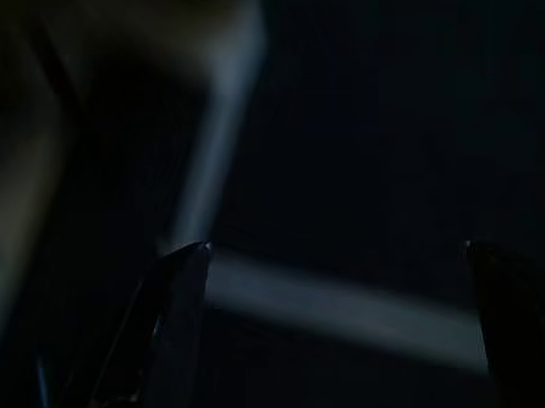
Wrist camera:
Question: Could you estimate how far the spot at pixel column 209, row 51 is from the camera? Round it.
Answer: about 86 centimeters

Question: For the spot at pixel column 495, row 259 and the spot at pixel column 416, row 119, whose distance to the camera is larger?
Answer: the spot at pixel column 416, row 119

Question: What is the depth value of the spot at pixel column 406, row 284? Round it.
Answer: about 87 centimeters

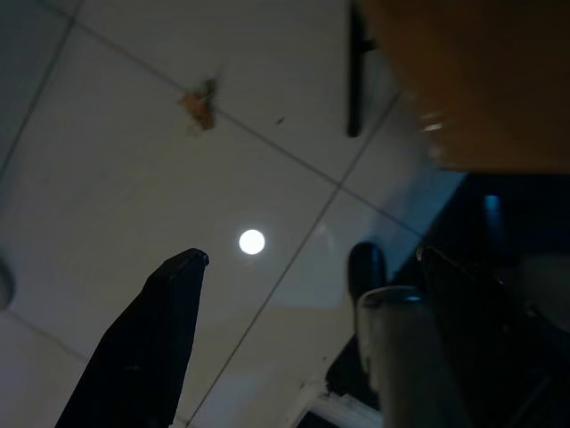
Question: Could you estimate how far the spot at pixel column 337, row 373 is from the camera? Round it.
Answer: about 70 centimeters

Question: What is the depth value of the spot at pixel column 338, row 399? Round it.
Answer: about 71 centimeters

